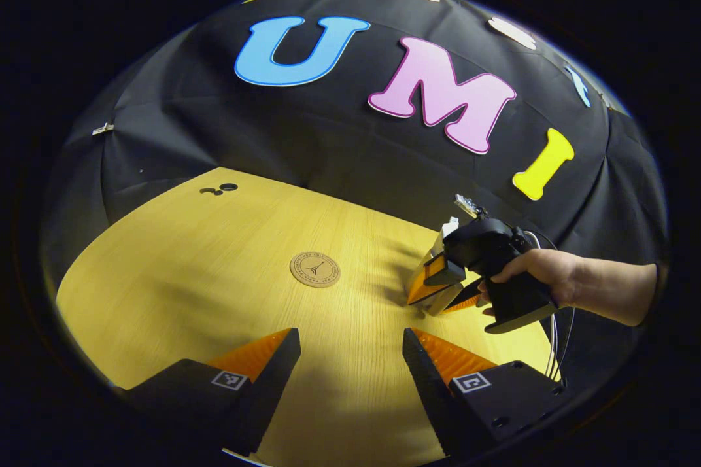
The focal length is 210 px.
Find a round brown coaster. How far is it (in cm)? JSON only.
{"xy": [316, 270], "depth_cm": 36.5}
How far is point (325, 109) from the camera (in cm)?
40.5
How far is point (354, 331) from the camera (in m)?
0.286
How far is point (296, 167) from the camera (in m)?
0.537
